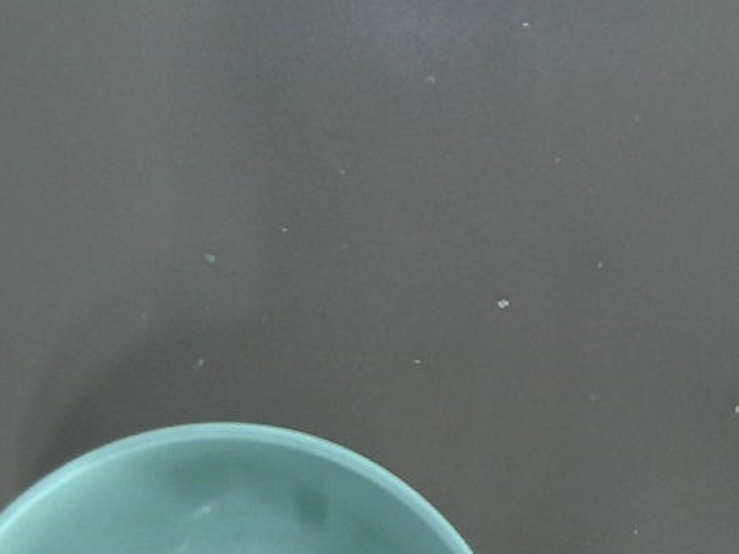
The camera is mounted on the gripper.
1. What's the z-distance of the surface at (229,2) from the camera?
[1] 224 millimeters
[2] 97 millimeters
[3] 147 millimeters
[1]
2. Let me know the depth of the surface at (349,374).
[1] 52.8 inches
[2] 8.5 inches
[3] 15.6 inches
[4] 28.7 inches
[2]
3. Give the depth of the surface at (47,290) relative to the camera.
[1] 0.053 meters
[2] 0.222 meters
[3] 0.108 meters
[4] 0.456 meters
[2]
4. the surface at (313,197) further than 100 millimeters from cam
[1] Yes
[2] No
[1]
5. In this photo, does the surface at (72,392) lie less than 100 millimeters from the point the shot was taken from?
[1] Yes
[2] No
[2]
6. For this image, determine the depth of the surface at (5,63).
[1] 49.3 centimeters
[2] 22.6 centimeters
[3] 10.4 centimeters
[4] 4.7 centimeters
[2]
